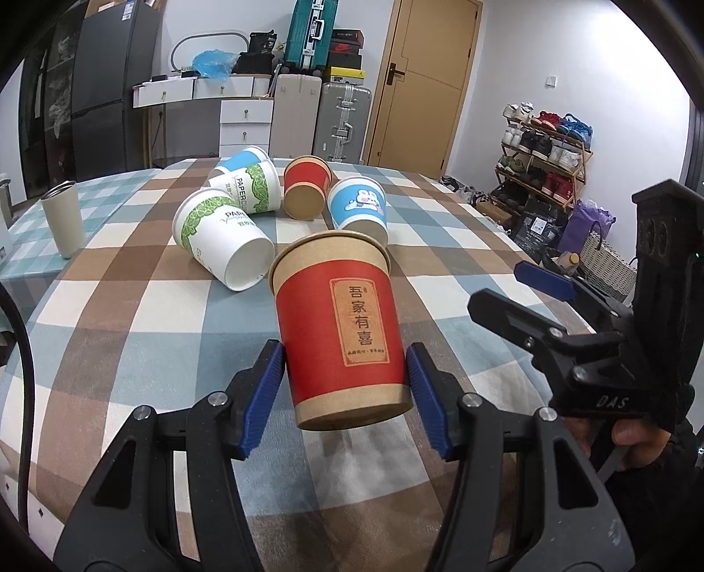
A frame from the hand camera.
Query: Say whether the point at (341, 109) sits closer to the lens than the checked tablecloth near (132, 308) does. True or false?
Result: False
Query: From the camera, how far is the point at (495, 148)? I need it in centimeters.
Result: 226.6 cm.
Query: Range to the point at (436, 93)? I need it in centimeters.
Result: Depth: 231.5 cm.
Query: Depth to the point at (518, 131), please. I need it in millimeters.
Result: The point at (518, 131) sits about 1784 mm away.
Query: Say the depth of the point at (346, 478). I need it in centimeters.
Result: 13.6 cm, roughly.
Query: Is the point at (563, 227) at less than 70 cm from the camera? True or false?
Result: False
